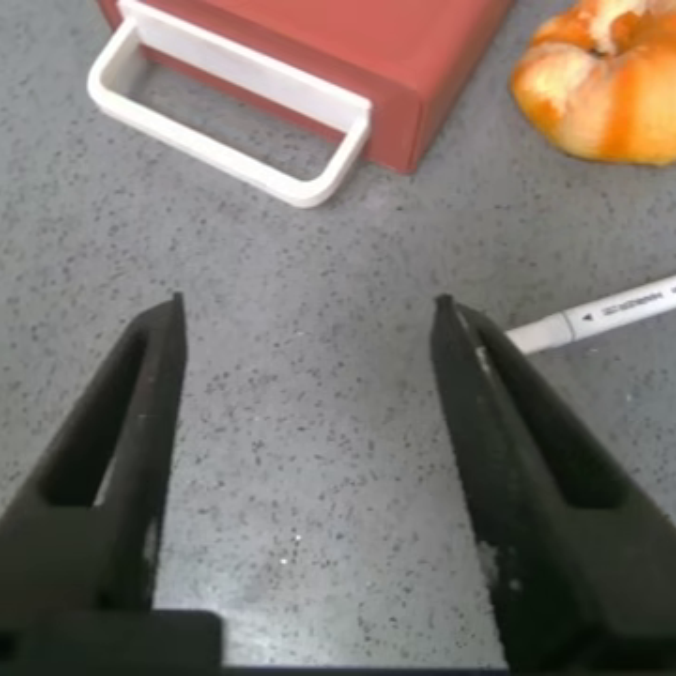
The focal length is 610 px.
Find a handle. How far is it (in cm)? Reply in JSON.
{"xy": [243, 66], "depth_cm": 31.0}
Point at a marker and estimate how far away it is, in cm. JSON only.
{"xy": [601, 316], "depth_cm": 29.1}
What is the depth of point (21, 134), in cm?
37.4
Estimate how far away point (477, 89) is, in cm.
34.2
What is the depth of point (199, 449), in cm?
31.5
